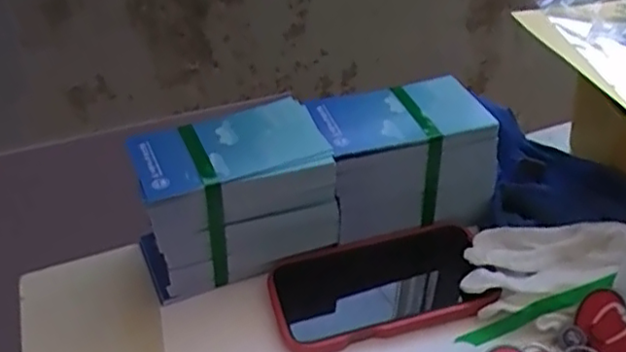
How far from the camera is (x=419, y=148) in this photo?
1.635 ft

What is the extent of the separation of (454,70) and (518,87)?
147 mm

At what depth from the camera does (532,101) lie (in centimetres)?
128.6

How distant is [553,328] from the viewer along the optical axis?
459 millimetres

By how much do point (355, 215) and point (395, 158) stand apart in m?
0.057

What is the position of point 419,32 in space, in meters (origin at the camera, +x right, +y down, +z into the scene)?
(0.193, -0.260, 1.157)

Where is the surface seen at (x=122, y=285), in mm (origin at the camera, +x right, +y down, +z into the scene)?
(-149, 86, 502)

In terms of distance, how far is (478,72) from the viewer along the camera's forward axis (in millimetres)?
1249

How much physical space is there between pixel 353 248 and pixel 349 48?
2.100 ft

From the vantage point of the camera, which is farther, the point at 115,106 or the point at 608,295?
the point at 115,106

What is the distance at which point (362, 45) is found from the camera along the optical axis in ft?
3.650

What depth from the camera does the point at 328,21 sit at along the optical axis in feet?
3.456

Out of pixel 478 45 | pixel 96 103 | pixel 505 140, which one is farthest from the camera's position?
pixel 478 45

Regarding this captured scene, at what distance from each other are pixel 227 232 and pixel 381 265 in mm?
160

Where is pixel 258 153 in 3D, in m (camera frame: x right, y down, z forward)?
(-0.041, -0.017, 0.480)

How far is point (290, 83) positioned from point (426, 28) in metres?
0.280

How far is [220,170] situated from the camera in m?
0.463

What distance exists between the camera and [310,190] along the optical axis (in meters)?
0.481

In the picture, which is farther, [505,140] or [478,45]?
[478,45]

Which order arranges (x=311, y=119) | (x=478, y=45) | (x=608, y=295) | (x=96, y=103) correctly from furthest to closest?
(x=478, y=45) → (x=96, y=103) → (x=311, y=119) → (x=608, y=295)

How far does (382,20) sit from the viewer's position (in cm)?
110.4

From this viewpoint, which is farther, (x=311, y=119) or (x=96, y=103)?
(x=96, y=103)

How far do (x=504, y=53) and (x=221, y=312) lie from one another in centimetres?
93.7
